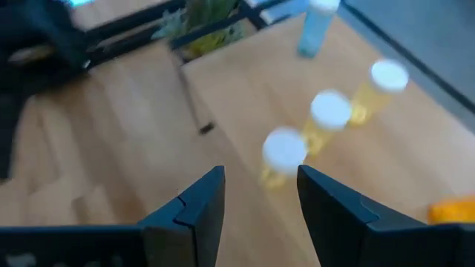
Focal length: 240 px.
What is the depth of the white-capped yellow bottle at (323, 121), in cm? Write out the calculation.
True size ~ 2.2 cm
Edges: (310, 108), (334, 132)
Size in the image = sqrt((334 - 310)**2 + (132 - 108)**2) = 34 px
Depth = focal length * true size / size in the image = 240 * 2.2 / 34 = 15.5 cm
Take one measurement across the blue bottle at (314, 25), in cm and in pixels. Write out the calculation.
True size ~ 2.2 cm
Edges: (303, 23), (326, 29)
Size in the image = sqrt((326 - 303)**2 + (29 - 23)**2) = 24 px
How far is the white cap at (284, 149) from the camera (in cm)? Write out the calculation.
True size ~ 2.5 cm
Edges: (265, 140), (303, 159)
Size in the image = sqrt((303 - 265)**2 + (159 - 140)**2) = 42 px
Depth = focal length * true size / size in the image = 240 * 2.5 / 42 = 14.3 cm
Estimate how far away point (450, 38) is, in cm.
169.4
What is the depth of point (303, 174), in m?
0.097
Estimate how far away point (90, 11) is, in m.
0.494
